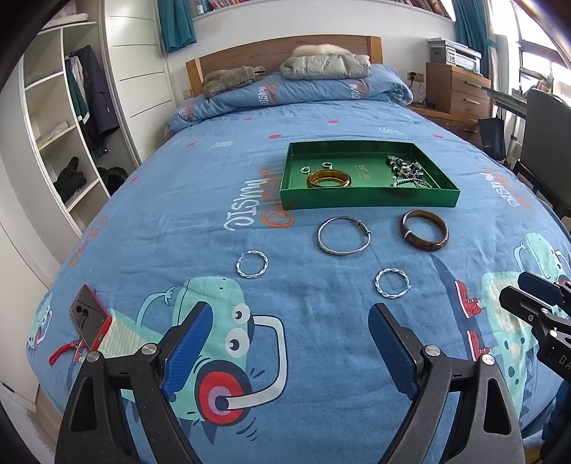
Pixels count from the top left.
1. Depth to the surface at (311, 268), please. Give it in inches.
10.2 in
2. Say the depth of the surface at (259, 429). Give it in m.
0.143 m
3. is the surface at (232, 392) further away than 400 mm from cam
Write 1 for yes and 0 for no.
0
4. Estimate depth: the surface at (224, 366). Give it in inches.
7.5 in
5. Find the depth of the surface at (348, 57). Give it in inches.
37.3 in
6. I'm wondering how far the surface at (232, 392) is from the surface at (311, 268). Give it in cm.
16.5 cm
